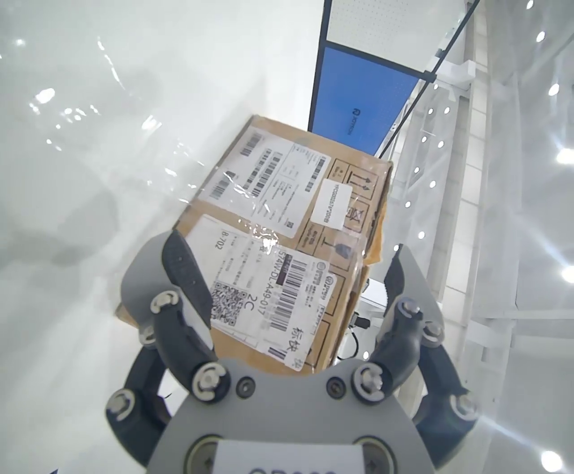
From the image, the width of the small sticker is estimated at 3.0 cm.
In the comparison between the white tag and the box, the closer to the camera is the white tag.
